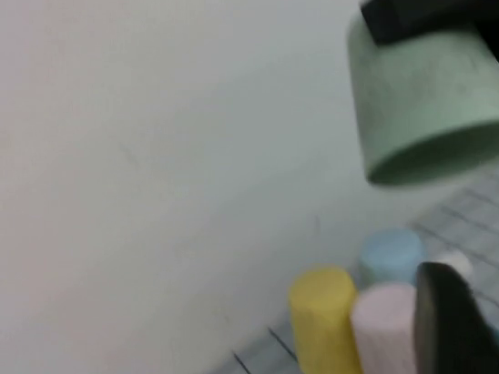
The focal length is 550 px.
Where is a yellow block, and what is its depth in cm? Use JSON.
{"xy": [322, 296], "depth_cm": 45.2}
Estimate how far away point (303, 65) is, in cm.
54.2
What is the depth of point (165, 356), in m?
0.540
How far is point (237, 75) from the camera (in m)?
0.508
